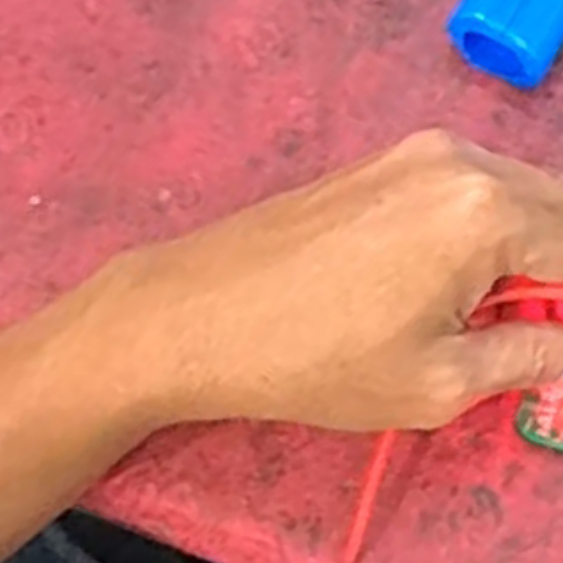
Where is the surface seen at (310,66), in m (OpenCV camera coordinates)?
(0.010, -0.075, 0.412)

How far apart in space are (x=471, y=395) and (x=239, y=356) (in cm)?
6.2

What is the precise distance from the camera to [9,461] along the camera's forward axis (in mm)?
317

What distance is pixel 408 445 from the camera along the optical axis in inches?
13.73

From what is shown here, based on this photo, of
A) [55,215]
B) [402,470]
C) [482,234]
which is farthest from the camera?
[55,215]

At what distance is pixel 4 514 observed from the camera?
329 mm

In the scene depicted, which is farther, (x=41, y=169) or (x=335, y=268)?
(x=41, y=169)

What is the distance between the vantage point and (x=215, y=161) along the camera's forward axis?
0.403m

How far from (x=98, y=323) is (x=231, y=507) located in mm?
77

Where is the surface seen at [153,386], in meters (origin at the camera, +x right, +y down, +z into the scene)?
(-0.032, 0.026, 0.299)

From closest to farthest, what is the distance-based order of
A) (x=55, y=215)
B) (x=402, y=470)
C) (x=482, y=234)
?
(x=482, y=234) → (x=402, y=470) → (x=55, y=215)

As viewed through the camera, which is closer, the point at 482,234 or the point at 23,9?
the point at 482,234

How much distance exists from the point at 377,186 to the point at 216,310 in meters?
0.052

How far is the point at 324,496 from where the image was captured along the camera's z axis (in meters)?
0.345

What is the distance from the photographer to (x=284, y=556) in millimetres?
340

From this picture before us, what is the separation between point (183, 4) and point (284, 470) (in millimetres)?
181

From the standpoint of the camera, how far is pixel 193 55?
0.425 m

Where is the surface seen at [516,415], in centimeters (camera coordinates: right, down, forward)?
(7.2, 4.1, 35.7)

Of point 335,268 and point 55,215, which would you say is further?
point 55,215

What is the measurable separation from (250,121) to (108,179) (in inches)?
2.03

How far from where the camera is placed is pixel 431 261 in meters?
0.288

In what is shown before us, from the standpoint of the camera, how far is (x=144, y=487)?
36.0cm

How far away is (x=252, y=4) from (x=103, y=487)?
0.181 m
